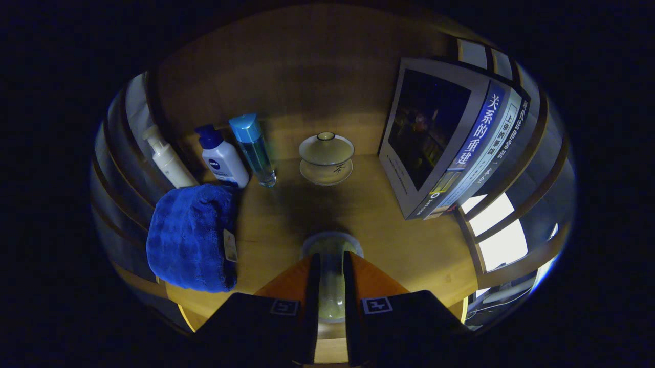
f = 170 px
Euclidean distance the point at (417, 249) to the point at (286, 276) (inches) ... 7.8
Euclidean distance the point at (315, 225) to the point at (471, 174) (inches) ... 8.9
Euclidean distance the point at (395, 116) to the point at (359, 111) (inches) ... 2.4
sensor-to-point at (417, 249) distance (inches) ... 8.3
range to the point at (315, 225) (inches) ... 9.4
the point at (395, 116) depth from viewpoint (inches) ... 9.4
